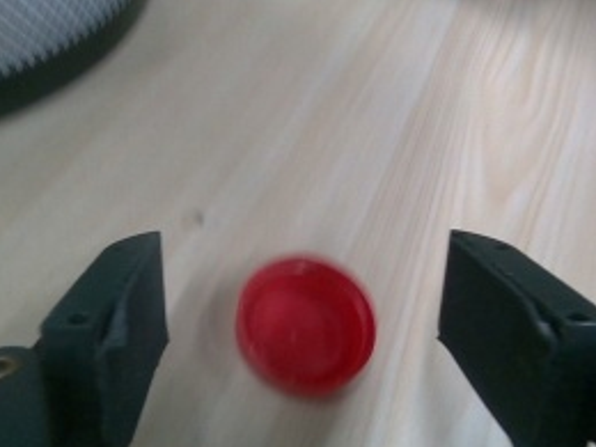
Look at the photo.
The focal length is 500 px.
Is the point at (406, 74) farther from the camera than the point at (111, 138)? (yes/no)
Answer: Yes.
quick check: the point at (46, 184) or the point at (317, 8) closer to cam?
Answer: point at (46, 184)
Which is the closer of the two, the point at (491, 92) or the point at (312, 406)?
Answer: point at (312, 406)
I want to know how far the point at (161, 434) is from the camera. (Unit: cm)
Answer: 10.6
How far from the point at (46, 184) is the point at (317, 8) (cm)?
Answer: 13.3
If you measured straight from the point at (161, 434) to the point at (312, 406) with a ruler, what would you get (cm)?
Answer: 3.6
